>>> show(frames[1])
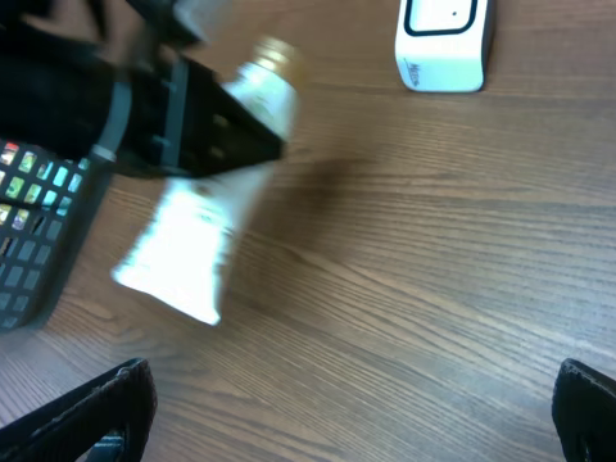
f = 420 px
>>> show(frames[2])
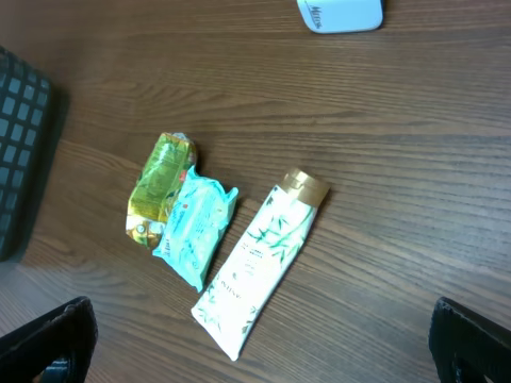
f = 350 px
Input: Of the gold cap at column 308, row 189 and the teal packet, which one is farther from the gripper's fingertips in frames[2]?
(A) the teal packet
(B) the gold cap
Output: A
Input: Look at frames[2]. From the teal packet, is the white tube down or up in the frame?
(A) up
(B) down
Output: B
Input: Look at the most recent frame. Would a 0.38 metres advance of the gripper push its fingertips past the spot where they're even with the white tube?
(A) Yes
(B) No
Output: A
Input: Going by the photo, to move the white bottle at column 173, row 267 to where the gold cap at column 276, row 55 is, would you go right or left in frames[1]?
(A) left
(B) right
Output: B
